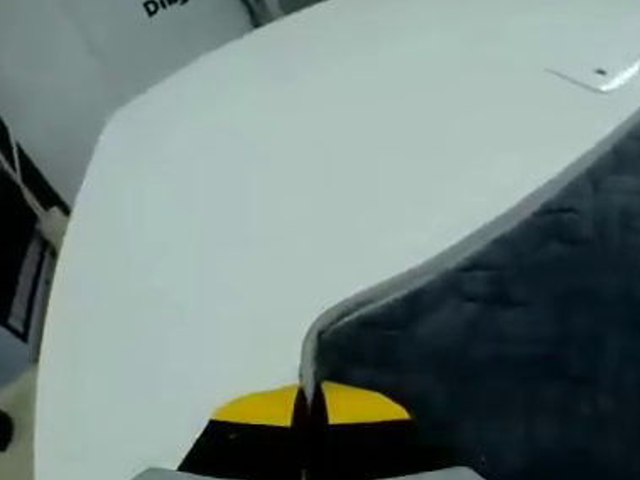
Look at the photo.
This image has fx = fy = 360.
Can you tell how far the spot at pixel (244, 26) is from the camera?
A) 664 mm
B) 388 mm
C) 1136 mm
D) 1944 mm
D
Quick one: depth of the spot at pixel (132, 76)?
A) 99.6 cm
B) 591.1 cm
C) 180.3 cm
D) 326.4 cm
C
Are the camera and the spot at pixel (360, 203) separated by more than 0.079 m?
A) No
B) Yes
B
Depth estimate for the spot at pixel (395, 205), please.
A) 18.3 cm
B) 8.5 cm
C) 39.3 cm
A
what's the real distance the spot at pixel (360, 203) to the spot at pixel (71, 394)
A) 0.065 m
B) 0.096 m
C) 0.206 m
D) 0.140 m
C
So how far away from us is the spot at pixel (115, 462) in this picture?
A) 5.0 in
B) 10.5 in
A
